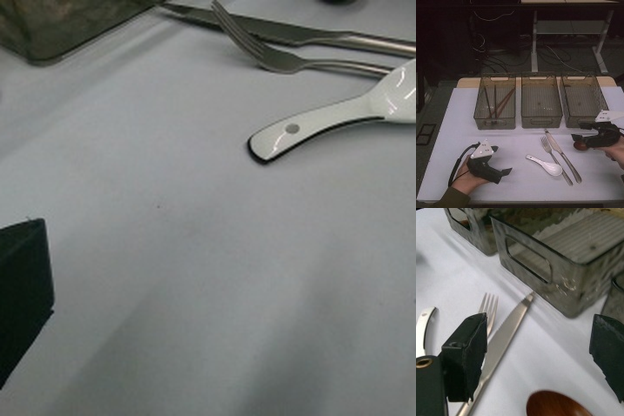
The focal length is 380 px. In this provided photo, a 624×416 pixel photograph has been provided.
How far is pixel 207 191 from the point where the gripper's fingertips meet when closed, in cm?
4.7

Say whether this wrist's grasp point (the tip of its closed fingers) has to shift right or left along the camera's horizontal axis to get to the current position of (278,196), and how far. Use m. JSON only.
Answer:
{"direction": "right", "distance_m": 0.021}

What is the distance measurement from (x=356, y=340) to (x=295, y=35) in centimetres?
19.0

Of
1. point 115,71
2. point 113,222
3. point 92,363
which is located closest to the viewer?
point 92,363

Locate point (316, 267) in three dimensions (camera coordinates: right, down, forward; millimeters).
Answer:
(40, 22, 140)

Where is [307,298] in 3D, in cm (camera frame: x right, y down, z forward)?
(3.5, 3.2, 13.2)

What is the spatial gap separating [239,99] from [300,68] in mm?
50

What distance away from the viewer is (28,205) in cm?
14.4

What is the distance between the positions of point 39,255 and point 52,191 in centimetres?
8.1

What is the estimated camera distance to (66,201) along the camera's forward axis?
0.146 m

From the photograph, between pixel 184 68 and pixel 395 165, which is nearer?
pixel 395 165

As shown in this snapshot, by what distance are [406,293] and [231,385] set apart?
0.241ft

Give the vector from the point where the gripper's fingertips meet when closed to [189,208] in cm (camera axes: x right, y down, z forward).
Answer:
(-1.5, -0.6, 3.8)

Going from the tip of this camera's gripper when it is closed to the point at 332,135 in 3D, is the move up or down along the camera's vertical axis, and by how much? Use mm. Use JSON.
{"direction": "up", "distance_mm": 42}

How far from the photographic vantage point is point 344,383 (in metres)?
0.116

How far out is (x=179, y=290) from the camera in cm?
12.9

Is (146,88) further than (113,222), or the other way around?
(146,88)

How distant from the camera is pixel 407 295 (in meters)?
0.137

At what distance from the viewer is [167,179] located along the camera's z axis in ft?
0.521

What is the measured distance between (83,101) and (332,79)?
5.49 inches

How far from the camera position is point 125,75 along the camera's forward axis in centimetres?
20.0

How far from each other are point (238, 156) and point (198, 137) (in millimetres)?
21

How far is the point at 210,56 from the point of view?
0.723 ft

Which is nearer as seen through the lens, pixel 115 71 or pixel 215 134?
pixel 215 134

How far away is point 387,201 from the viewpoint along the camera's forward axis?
0.164 metres

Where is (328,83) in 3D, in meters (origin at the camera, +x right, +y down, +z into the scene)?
(0.069, -0.071, 0.215)

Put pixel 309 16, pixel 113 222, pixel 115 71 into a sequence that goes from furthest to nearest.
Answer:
pixel 309 16 > pixel 115 71 > pixel 113 222
